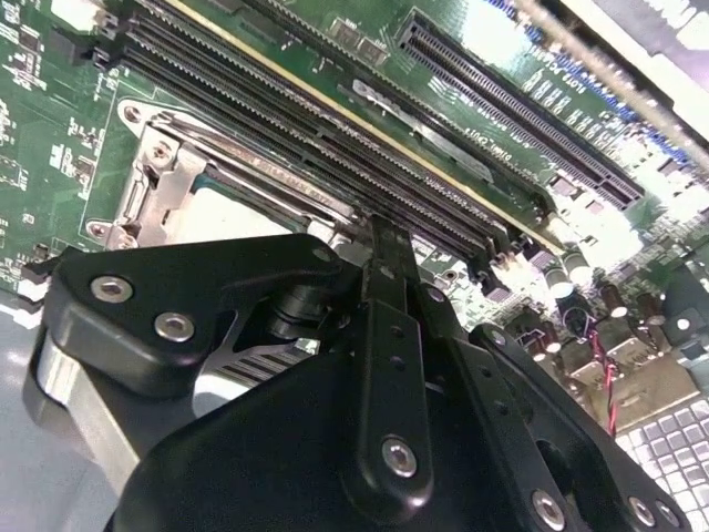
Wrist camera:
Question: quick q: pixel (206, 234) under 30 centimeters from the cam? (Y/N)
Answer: Y.

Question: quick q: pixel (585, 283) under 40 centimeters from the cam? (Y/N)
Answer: Y.

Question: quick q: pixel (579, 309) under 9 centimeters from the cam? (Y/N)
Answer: N.

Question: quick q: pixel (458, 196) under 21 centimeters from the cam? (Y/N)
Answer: Y.

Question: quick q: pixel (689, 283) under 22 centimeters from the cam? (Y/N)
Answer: Y.

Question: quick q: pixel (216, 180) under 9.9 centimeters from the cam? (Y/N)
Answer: N.

